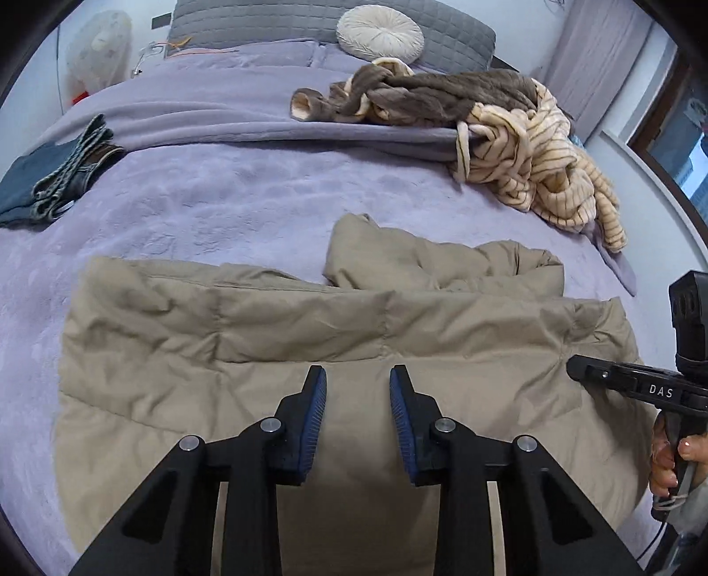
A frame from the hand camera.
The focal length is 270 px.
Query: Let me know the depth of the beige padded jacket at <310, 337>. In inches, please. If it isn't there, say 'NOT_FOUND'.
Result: 5.7 in
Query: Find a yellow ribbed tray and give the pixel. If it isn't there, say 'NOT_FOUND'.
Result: NOT_FOUND
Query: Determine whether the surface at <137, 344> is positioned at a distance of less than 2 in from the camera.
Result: no
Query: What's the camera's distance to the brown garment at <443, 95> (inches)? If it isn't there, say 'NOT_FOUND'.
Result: 11.9 in
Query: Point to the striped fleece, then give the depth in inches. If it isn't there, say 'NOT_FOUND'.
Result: <540, 177>, 15.5 in
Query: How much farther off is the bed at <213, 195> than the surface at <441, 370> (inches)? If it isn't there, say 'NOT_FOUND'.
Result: 4.4 in
